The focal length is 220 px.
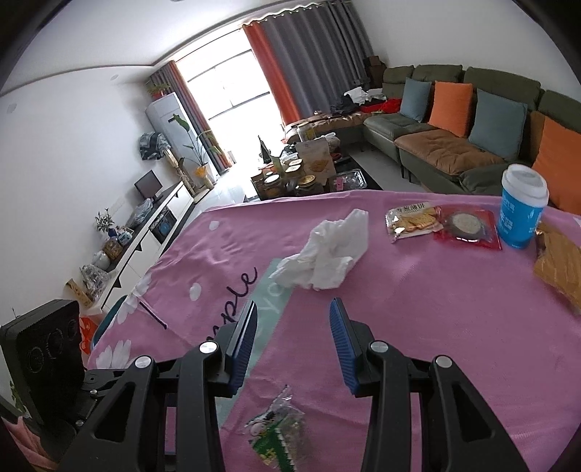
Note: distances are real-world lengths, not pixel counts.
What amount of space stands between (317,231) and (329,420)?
0.175 metres

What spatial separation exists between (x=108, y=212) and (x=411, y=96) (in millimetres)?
2991

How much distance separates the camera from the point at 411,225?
207 millimetres

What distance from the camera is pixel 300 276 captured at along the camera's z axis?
21.7cm

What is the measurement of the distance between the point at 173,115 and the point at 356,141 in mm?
2485

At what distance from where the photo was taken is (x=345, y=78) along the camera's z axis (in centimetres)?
249.2

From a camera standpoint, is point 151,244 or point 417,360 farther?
point 151,244

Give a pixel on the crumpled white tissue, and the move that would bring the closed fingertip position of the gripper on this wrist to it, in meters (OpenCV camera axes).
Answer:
(326,254), offset (0.031, -0.033, 0.087)

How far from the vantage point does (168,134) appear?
247.8cm

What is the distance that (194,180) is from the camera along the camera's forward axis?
115.44 inches

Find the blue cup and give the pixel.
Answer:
(523, 211)

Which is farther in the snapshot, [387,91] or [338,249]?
[387,91]

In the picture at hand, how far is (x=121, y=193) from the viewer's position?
6.067 feet

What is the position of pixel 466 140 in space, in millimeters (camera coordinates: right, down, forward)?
(1059, -676, 926)

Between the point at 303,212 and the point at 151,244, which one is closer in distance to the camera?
the point at 303,212

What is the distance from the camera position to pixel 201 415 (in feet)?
0.146

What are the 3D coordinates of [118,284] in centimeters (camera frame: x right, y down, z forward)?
(-137.9, 26.1, 135.7)

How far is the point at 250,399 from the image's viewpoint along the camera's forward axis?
14.5 cm

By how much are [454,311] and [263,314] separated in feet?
0.556
